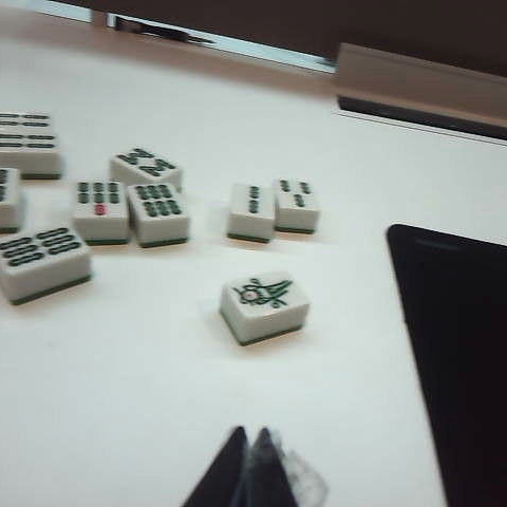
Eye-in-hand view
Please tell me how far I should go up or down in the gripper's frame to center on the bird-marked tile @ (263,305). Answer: down by 3.0 inches
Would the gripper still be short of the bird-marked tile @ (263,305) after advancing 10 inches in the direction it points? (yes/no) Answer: no
